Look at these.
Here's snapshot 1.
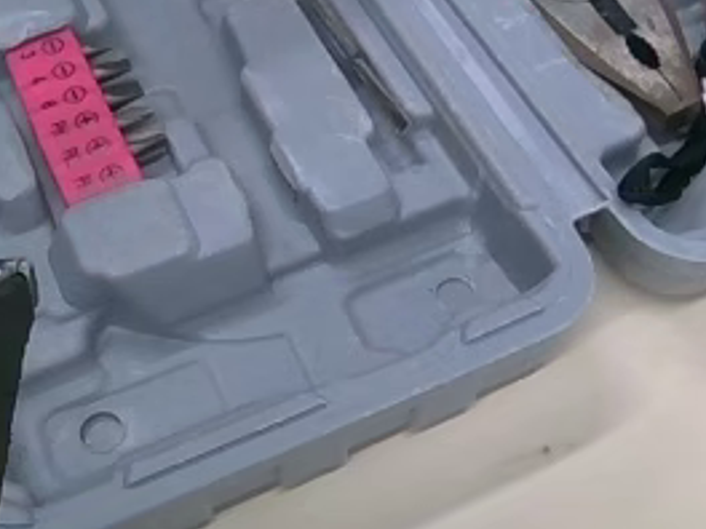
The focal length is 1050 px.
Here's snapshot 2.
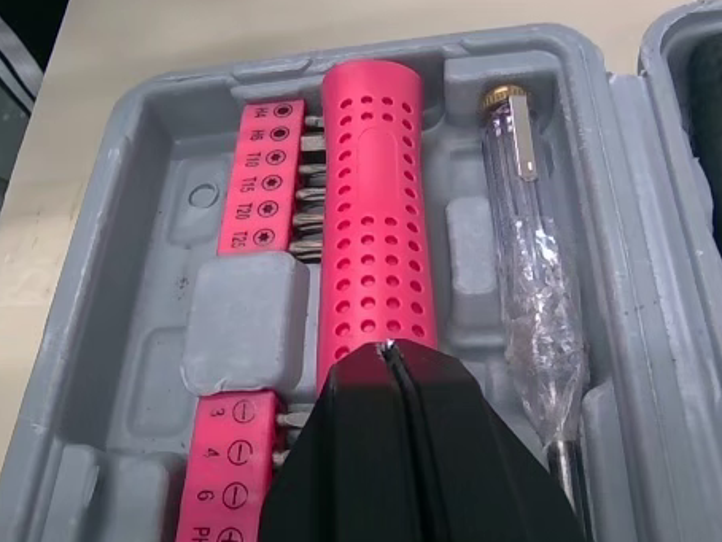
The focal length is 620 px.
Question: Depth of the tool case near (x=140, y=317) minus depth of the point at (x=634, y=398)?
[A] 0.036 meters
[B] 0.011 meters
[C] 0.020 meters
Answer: A

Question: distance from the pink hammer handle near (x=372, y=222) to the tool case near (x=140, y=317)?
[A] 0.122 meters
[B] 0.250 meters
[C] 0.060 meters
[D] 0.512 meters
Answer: C

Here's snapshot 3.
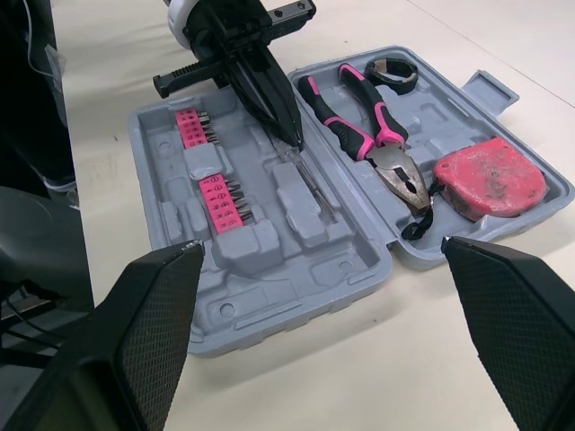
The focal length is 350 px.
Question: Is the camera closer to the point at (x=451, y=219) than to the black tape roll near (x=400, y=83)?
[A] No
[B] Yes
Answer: B

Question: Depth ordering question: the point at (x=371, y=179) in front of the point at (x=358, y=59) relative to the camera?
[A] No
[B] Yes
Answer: B

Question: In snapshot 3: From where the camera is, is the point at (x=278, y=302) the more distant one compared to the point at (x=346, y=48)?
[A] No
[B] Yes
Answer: A

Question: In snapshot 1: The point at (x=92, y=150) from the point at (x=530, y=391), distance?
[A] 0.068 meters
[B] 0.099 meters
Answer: B

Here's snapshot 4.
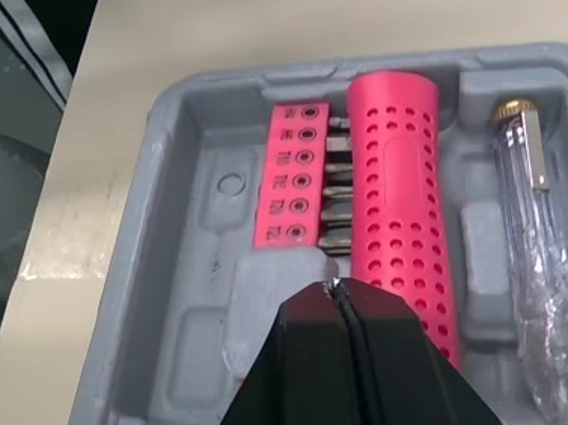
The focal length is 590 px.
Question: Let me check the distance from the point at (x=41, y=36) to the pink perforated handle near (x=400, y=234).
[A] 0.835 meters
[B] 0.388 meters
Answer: A

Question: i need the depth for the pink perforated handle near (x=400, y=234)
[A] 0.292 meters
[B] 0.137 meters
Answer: B

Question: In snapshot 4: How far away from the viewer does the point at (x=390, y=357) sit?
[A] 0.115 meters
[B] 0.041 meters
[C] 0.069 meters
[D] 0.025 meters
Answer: C

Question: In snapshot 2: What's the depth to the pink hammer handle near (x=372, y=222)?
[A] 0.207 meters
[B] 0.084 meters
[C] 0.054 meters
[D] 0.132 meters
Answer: D

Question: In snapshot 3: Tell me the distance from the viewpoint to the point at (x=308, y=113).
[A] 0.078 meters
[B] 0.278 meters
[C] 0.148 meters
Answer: B

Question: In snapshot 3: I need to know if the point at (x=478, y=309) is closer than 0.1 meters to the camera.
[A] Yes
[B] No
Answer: A

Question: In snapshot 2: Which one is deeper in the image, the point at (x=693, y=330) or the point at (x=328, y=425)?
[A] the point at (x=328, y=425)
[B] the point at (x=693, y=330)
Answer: B

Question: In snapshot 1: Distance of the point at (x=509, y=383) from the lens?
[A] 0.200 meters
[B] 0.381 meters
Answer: A

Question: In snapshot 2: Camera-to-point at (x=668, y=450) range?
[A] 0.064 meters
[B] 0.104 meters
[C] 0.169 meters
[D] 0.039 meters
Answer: B

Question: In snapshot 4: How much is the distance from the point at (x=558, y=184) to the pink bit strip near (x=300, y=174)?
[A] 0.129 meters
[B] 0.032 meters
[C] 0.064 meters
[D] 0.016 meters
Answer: C

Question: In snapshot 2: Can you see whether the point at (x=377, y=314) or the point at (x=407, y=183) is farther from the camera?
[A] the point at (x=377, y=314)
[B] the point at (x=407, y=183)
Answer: B

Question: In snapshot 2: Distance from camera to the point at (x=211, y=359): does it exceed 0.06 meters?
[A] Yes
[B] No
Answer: A

